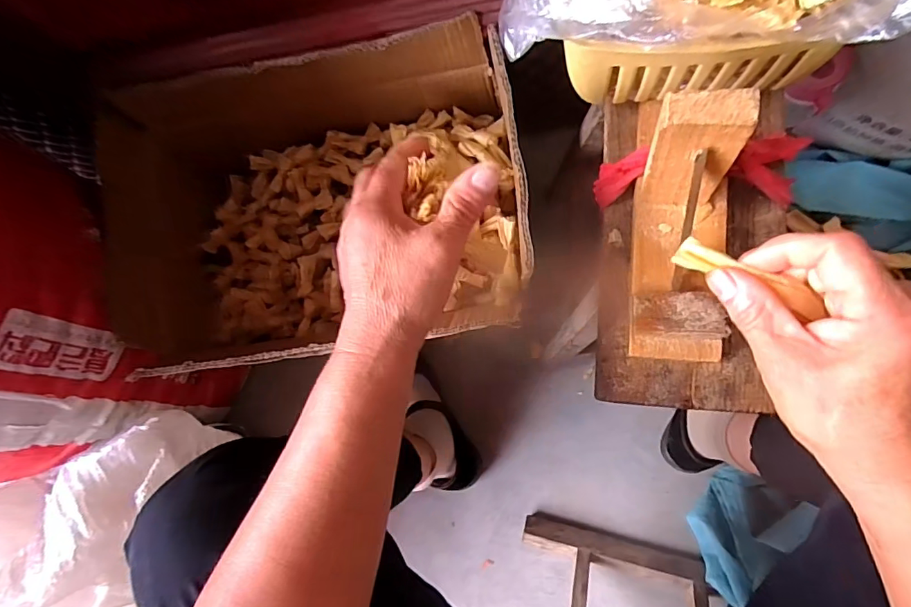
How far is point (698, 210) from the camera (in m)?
0.239
